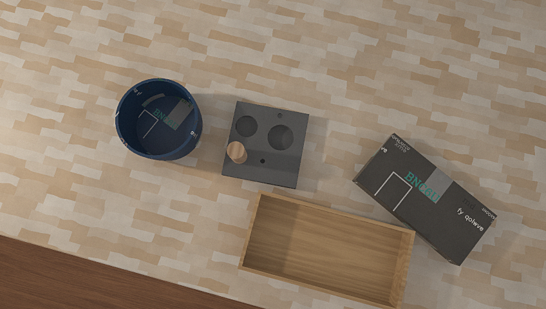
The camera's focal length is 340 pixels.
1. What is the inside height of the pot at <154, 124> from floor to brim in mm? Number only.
58
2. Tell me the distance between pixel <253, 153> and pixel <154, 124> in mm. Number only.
170
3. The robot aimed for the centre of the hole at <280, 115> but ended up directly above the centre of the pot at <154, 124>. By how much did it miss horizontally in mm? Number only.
180
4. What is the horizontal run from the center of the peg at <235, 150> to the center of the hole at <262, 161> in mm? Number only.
37
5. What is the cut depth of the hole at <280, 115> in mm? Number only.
4
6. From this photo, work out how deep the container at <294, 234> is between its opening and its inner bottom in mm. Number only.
33
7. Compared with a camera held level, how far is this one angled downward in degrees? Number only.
81
